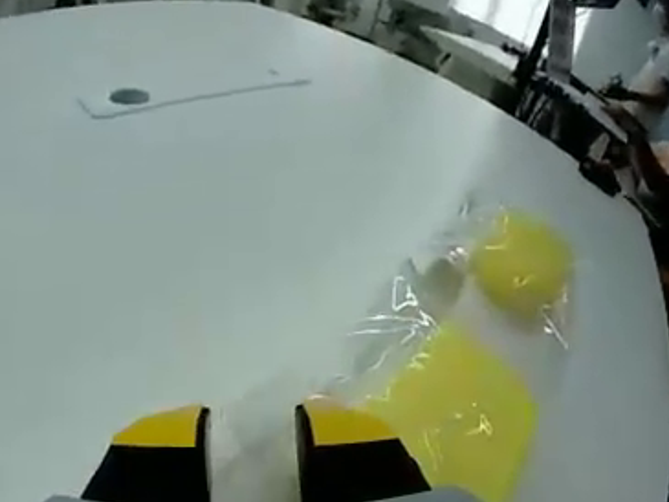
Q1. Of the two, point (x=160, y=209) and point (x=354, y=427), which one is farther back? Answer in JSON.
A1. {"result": "point (x=160, y=209)"}

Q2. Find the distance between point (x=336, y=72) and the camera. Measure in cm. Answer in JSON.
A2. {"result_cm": 55.6}

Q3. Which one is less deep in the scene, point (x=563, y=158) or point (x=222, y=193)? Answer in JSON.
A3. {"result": "point (x=222, y=193)"}

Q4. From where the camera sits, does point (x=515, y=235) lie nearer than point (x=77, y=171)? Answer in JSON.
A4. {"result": false}

